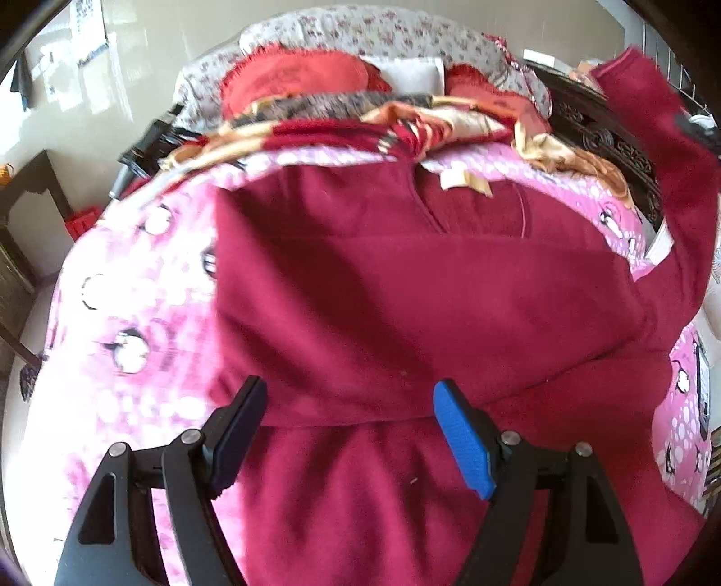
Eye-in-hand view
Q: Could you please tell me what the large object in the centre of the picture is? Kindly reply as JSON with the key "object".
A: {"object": "dark red garment"}
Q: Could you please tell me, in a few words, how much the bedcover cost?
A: Sorry, the photo can't tell.
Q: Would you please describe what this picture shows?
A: A dark red garment is spread on a bed with a pink penguin-print cover, with pillows and a patterned blanket behind it and two black gripper fingers in the foreground.
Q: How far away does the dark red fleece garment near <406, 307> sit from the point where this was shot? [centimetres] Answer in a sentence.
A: From the lens, the dark red fleece garment near <406, 307> is about 16.6 centimeters away.
